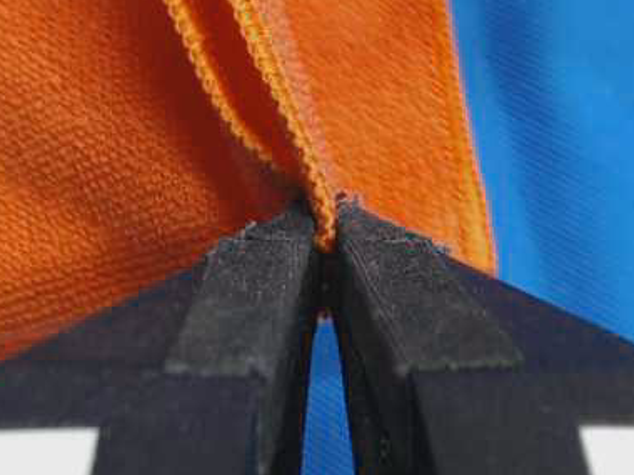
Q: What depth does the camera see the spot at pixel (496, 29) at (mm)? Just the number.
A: 231
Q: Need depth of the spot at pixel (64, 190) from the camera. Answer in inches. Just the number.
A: 7.0
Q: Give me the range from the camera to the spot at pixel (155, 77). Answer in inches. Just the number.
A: 7.1
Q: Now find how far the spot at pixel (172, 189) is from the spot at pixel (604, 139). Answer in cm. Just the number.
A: 10.0
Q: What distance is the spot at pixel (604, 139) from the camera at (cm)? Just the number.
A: 22.7
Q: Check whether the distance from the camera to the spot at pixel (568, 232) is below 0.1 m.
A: No
